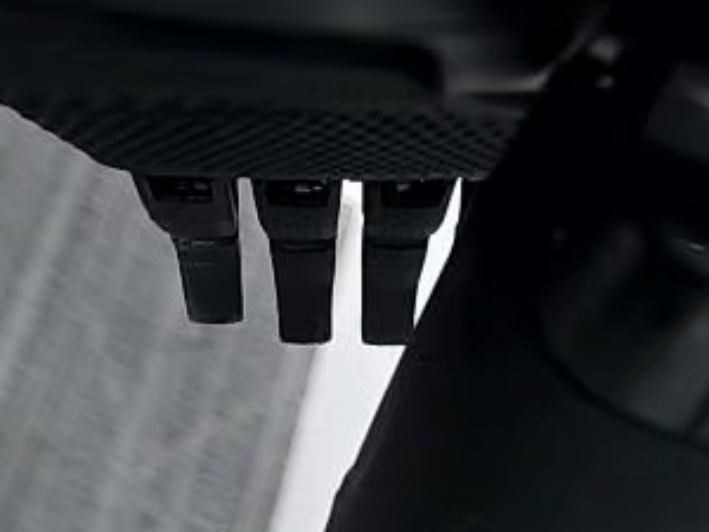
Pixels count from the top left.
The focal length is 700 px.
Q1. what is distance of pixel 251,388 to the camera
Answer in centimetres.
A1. around 67.4 cm

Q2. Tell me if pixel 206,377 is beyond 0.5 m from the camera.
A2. yep

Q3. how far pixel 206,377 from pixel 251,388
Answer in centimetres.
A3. around 4.7 cm

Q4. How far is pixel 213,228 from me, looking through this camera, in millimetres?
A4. around 139 mm

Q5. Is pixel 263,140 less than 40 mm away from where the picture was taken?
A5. nope

